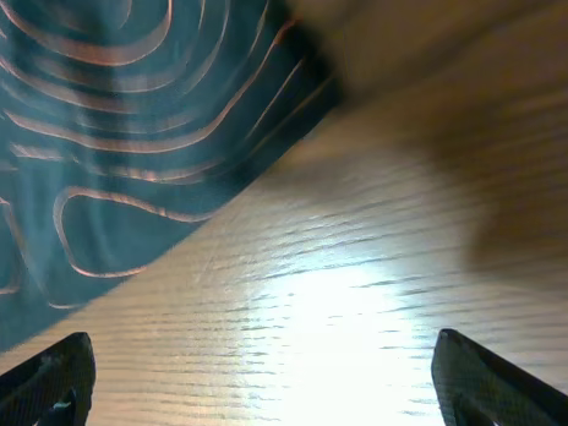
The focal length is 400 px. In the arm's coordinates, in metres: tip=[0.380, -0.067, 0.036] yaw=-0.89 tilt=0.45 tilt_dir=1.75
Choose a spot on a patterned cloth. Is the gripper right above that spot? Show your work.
Patterned cloth: at (33, 159)
Spot straight below the gripper: (314, 293)
Gap right in the image ≈ -0.133 m
Gap up in the image ≈ 0.042 m
Image right, in the arm's axes = (cos(yaw), sin(yaw)) = (cos(-0.89), sin(-0.89)) = (0.629, -0.777)
Image up, in the arm's axes = (-sin(yaw), cos(yaw)) = (0.777, 0.629)
Move = gap right × image right + gap up × image up = -0.133 × (0.629, -0.777) + 0.042 × (0.777, 0.629) = (-0.051, 0.130) m
Target = tip + move = (0.380, -0.067) + (-0.051, 0.130) = (0.329, 0.063) m
Distance to move = √((-0.051)² + 0.130²) = 0.140 m
Lined up (within 0.02 m)? 0.140 ≥ 0.02, so no
